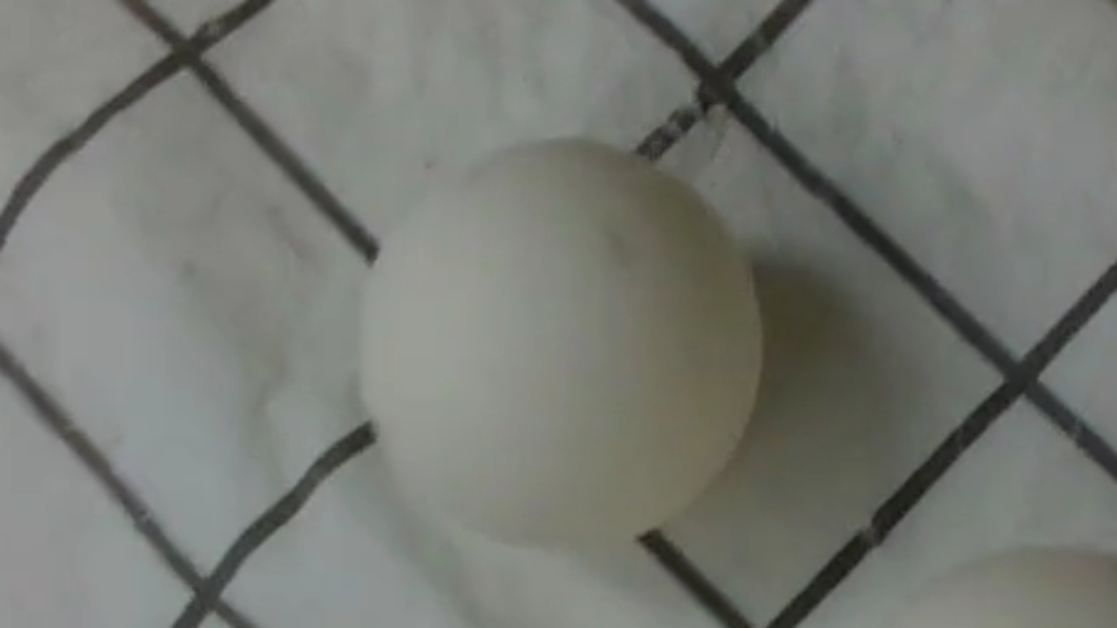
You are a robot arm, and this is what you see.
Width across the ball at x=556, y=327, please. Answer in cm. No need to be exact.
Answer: 4
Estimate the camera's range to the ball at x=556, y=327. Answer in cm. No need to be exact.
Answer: 21
